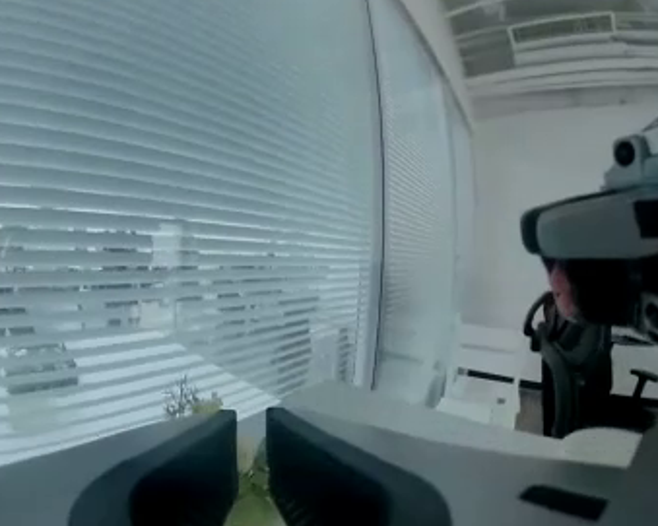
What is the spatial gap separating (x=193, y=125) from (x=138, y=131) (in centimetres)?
8.7

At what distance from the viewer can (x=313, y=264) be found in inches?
24.03

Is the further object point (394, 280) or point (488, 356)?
point (488, 356)

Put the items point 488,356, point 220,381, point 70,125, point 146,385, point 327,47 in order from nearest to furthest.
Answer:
point 70,125 < point 146,385 < point 220,381 < point 327,47 < point 488,356

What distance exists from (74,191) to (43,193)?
0.04 m

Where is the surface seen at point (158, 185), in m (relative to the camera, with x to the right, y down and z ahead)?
(-0.218, -0.106, 0.332)

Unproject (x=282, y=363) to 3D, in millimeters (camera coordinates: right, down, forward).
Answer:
(-85, 196, 541)

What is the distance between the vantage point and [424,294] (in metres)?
1.26

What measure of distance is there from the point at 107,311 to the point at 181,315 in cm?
10.4

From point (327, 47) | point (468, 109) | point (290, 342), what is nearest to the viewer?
point (290, 342)

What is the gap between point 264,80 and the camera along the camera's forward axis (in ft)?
1.61

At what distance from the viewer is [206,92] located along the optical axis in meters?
0.39

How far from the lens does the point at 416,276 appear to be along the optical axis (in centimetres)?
115.3

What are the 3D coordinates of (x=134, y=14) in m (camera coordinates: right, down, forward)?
(-0.247, -0.360, 0.279)

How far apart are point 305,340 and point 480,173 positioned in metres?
3.07

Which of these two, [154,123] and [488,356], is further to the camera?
[488,356]

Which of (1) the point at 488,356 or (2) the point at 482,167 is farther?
(2) the point at 482,167

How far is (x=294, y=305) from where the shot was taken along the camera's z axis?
564 millimetres

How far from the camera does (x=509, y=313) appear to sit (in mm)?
2722

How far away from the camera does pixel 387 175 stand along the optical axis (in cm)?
91.6

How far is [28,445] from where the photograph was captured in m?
0.18

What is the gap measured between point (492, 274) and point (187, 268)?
303.8 cm

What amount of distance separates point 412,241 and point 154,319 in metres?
0.96
